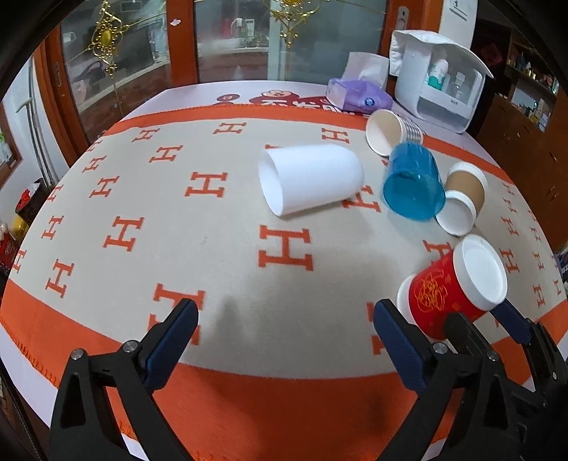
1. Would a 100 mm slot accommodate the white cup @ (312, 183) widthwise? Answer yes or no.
yes
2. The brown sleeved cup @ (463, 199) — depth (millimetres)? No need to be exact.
The brown sleeved cup @ (463, 199) sits about 177 mm away.
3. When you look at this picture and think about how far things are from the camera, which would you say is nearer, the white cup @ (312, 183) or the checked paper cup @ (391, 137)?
Pretty sure it's the white cup.
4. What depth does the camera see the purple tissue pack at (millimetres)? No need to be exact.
Estimated at 385 mm.
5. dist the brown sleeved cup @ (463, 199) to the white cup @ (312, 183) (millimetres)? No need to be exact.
~174 mm
